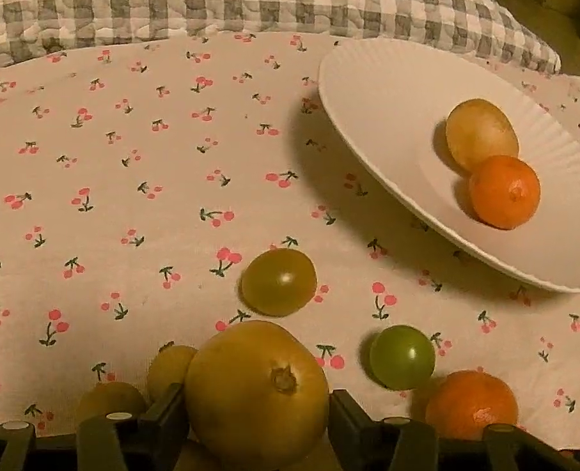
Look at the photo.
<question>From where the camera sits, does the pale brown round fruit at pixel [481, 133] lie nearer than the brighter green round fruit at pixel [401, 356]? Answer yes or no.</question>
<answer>no</answer>
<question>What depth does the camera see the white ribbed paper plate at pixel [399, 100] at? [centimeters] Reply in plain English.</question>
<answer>Looking through the camera, the white ribbed paper plate at pixel [399, 100] is about 28.9 cm away.</answer>
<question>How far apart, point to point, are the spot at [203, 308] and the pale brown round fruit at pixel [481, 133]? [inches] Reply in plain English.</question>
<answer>Measured in 3D, the distance from the spot at [203, 308] to the pale brown round fruit at pixel [481, 133] is 7.2 in.</answer>
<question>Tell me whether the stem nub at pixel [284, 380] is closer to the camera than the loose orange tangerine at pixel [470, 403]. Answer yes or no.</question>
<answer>yes</answer>
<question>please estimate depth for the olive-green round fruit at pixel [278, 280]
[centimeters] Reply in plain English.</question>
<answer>The olive-green round fruit at pixel [278, 280] is at a depth of 19.6 cm.</answer>
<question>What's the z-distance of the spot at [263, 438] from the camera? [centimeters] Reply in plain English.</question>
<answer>The depth of the spot at [263, 438] is 12.7 cm.</answer>
